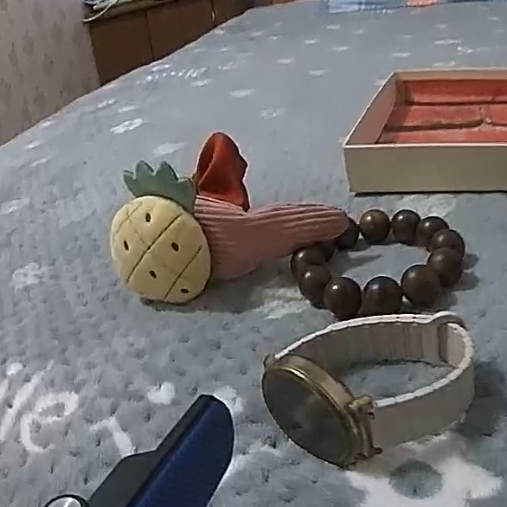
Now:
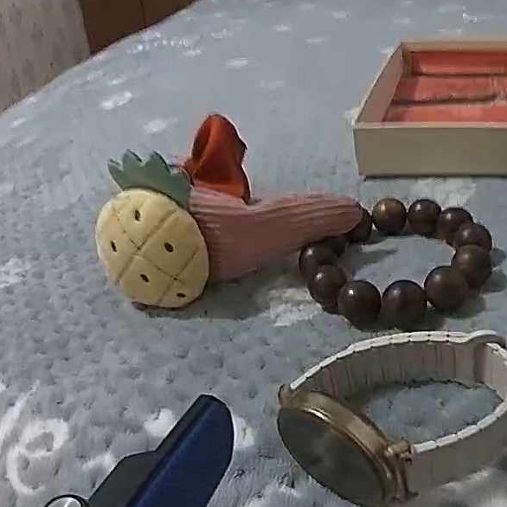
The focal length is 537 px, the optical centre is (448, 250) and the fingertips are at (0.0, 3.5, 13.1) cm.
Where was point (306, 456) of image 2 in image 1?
[288, 421]
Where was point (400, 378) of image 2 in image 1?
[374, 358]
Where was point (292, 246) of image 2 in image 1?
[285, 249]
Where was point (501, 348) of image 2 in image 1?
[460, 327]
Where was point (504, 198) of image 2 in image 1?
[481, 211]
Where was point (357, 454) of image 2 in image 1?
[331, 413]
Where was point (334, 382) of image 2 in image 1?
[314, 357]
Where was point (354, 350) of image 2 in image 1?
[332, 329]
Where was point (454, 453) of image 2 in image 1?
[413, 413]
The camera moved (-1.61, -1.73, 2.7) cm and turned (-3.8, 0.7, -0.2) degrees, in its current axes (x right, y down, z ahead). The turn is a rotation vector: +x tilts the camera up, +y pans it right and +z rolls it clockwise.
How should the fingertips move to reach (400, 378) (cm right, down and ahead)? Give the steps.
Same point in image 1: (374, 358)
Lens distortion: small
With the camera's turn undone = (374, 358) rotated by (3.8, -0.7, 0.2) degrees = (368, 321)
Shift in y = 321 - 378 = -57 px
Pixels from centre = 321 - 250 = 71 px
Depth = (focal length × move down - pixels from centre × move ahead) / shift = (537 × (-1.73) - 71 × 2.7) / (-57) = (-929.01 - 191.7) / (-57) = -1120.71 / (-57) = 19.7 cm
Right of the camera = (x - centre x) × depth / focal length = (400 - 448) × 19.7 / 537 = -1.8 cm
Down from the camera = (y - centre y) × depth / focal length = (378 - 250) × 19.7 / 537 = 4.7 cm
Offset = (right, down, depth) - fingertips = (-1.8, 4.7, 19.7) - (0.0, 3.5, 13.1) = (-1.8, 1.2, 6.6) cm
If I closed now, would that point be between the fingertips? no
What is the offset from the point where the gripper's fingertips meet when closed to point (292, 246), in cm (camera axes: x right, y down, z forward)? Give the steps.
Same point in image 1: (285, 249)
Lens distortion: small
With the camera's turn undone = (285, 249) rotated by (3.8, -0.7, 0.2) degrees = (277, 213)
Shift in y = 213 - 246 = -33 px
Pixels from centre = 213 - 250 = -37 px
Depth = (focal length × move down - pixels from centre × move ahead) / shift = (537 × (-1.73) - (-37) × 2.7) / (-33) = (-929.01 - (-99.9)) / (-33) = -829.11 / (-33) = 25.1 cm
Right of the camera ≈ -7.5 cm
Down from the camera ≈ -0.2 cm
Offset = (right, down, depth) - fingertips = (-7.5, -0.2, 25.1) - (0.0, 3.5, 13.1) = (-7.5, -3.7, 12.0) cm
If I closed now, would that point be between the fingertips? no
